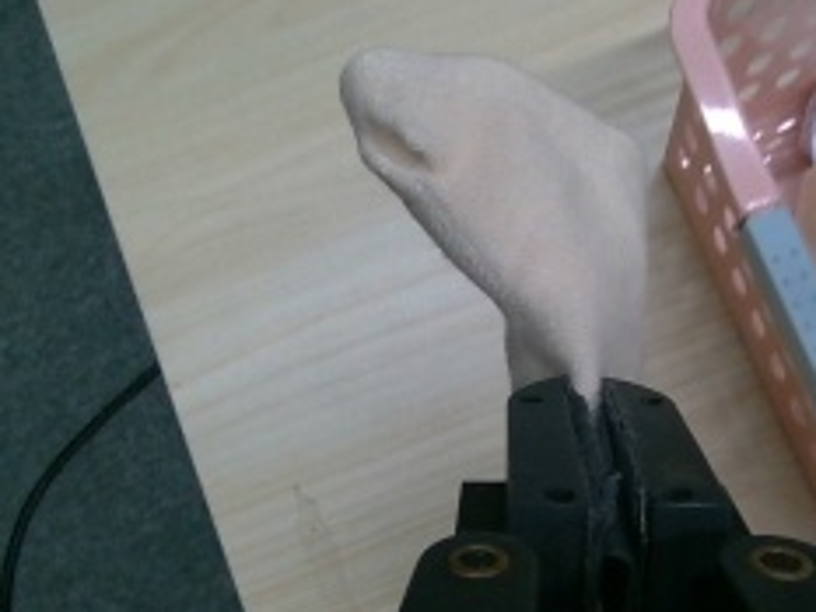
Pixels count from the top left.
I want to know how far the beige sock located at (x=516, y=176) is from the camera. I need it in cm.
The depth is 12.4 cm.

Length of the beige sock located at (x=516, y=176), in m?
Somewhere around 0.066 m.

